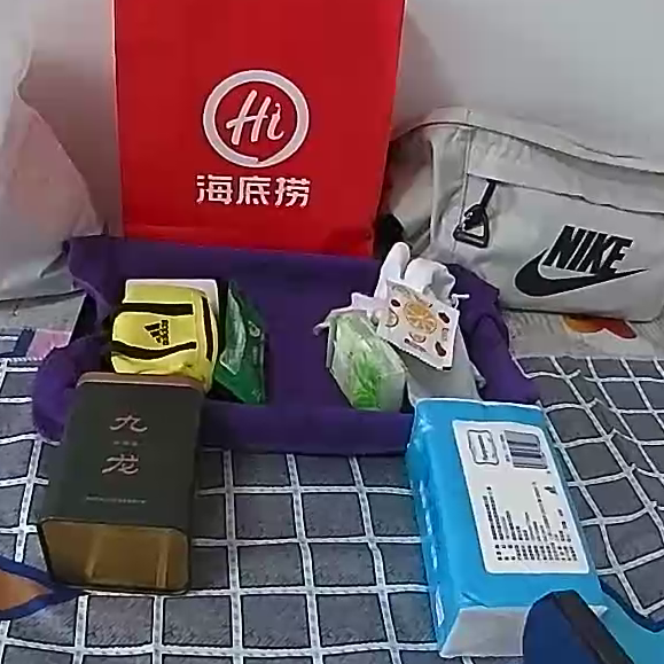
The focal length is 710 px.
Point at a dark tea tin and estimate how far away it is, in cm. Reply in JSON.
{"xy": [124, 484], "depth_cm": 36.7}
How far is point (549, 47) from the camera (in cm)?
61.2
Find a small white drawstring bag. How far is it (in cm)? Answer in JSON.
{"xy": [416, 315], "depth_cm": 51.1}
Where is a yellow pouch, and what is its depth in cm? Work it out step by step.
Location: (161, 327)
Opposite edges: (111, 320), (219, 336)
Apparent span = sqrt((219 - 111)^2 + (336 - 320)^2) = 109 px
Real span ≈ 7.8 cm
Distance from the camera = focal length * real span / apparent span = 710 * 7.8 / 109 = 50.8 cm
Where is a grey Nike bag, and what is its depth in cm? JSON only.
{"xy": [560, 218], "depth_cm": 58.2}
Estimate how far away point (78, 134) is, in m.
0.66
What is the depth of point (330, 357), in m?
0.53
